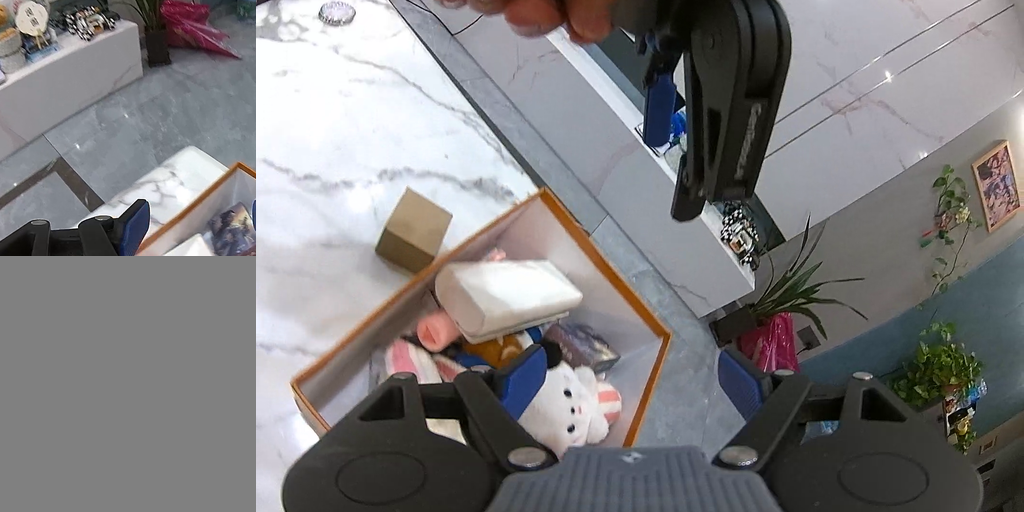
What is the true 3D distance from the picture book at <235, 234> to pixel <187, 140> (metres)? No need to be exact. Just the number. 0.82
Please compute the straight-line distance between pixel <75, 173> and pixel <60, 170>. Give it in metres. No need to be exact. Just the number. 0.07
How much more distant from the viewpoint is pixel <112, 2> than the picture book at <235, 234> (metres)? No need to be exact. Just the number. 1.19
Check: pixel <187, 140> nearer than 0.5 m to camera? no
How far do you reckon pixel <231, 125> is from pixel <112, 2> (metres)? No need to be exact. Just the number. 0.94
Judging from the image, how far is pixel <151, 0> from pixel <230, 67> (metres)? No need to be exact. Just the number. 0.57
